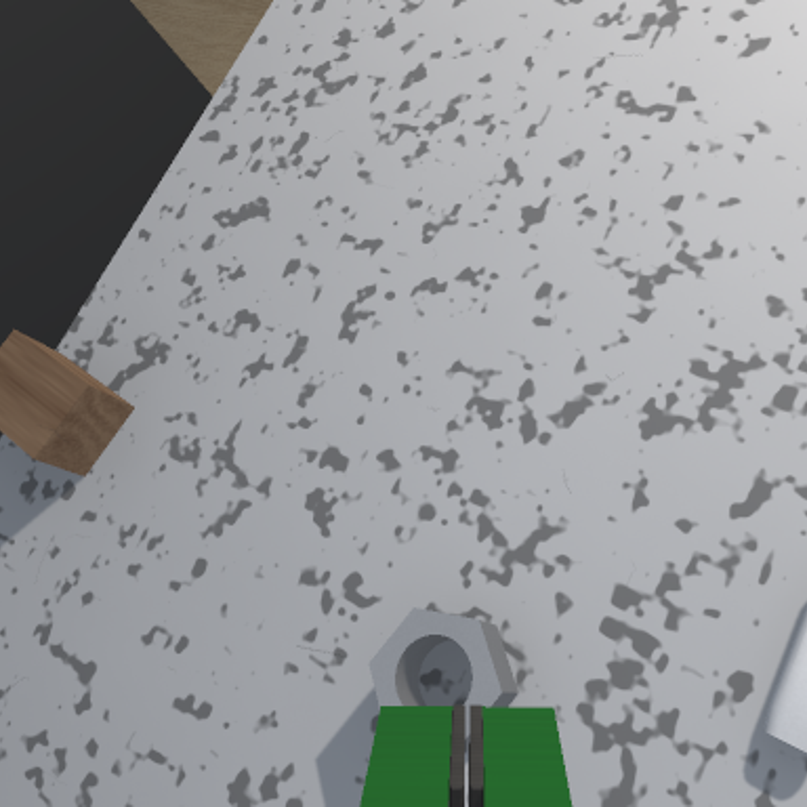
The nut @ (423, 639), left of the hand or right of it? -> Left.
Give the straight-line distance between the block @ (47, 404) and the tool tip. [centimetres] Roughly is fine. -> 20 cm.
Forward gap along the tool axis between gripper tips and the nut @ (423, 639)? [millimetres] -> 62 mm.
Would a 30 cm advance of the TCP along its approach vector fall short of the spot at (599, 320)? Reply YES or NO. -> NO.
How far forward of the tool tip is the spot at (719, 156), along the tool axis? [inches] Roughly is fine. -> 5 in.
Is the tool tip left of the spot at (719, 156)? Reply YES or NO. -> YES.
